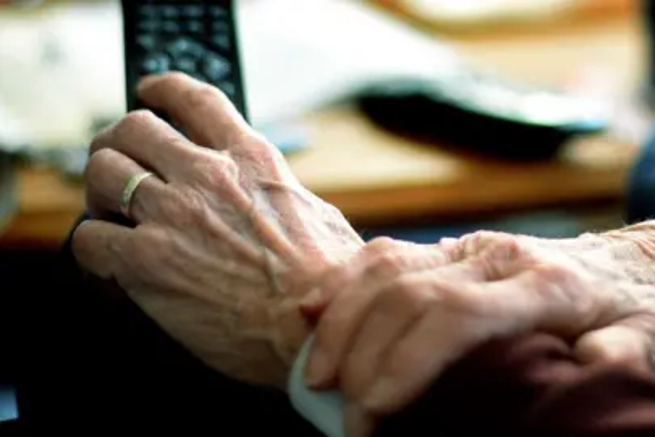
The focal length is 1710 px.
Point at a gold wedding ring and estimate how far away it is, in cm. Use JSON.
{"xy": [131, 191], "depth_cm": 74.9}
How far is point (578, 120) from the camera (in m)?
1.076
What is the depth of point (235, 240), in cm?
72.8
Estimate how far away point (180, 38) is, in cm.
85.9
